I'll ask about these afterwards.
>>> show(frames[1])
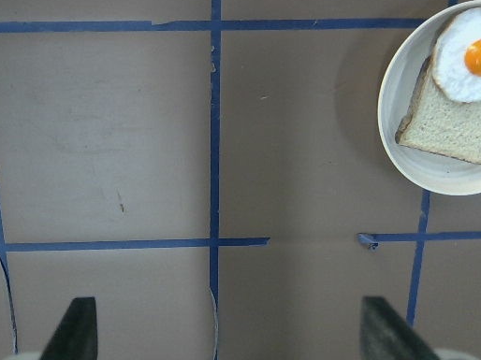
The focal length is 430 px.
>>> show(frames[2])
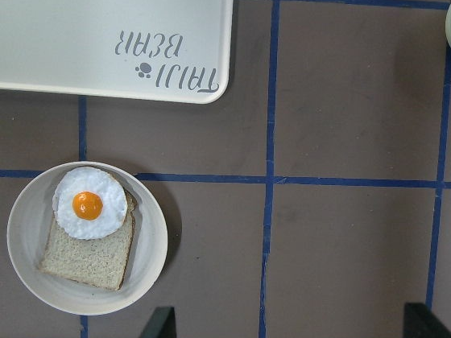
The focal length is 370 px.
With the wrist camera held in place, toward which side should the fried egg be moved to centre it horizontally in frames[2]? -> right
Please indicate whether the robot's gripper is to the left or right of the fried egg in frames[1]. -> left
